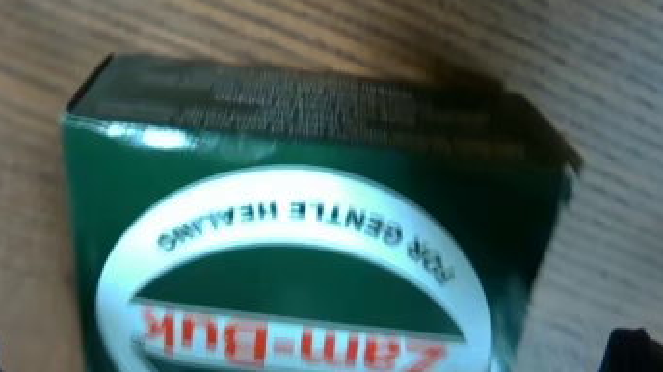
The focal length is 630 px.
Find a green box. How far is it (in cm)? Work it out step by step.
Pixel: (317, 211)
Edge pixels: (75, 246), (526, 290)
Span in the image = sqrt((526 - 75)^2 + (290 - 246)^2) = 453 px
Physical span ≈ 6.1 cm
Distance = focal length * physical span / span in the image = 630 * 6.1 / 453 = 8.5 cm
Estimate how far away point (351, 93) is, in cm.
9.4
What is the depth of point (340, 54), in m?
0.10
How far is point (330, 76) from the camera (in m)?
0.10
